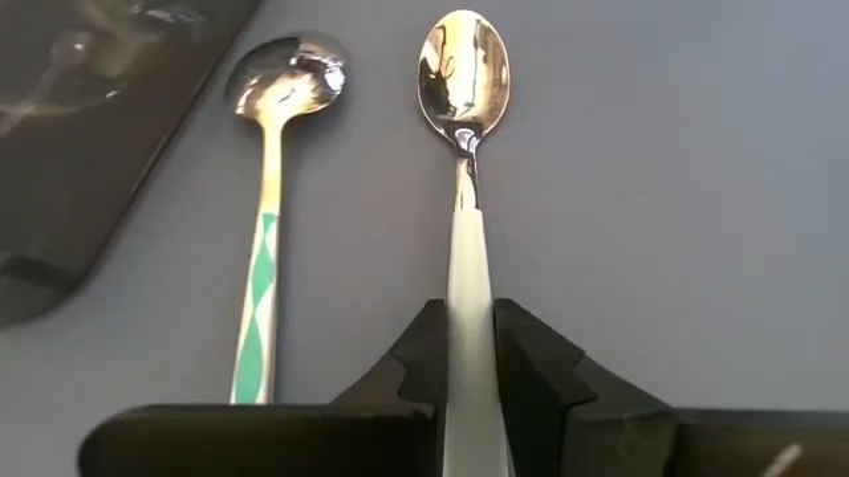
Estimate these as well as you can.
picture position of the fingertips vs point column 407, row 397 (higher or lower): higher
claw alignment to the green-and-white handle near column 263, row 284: left by 4.6 cm / up by 1.4 cm
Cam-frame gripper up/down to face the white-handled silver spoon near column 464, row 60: up
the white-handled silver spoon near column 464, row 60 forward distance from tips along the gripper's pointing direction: 2.9 cm
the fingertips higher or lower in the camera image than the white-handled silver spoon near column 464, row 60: lower
